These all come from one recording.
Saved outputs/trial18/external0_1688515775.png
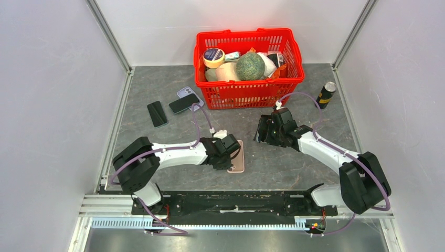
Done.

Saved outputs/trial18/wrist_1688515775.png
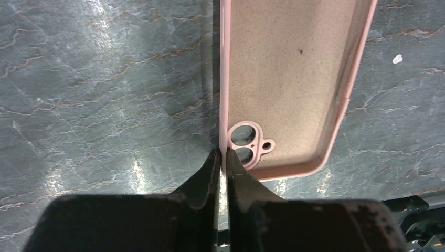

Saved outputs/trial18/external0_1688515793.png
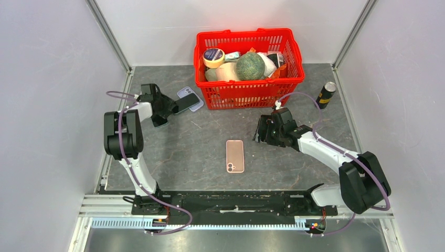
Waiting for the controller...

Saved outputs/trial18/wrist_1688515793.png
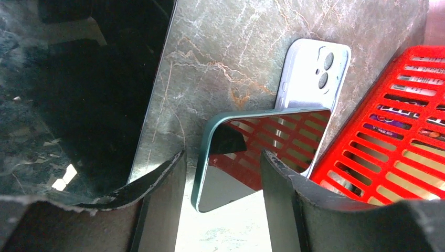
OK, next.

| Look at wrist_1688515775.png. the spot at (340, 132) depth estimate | 17cm |
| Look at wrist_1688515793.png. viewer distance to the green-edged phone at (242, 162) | 16cm |
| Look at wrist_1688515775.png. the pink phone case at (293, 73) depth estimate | 13cm |
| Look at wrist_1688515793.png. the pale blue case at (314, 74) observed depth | 20cm |
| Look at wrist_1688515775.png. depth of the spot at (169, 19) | 11cm |
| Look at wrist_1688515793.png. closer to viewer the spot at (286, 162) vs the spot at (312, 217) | the spot at (312, 217) |
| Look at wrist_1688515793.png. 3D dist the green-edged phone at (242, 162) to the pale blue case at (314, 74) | 10cm |
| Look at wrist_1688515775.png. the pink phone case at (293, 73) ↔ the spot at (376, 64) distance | 6cm |
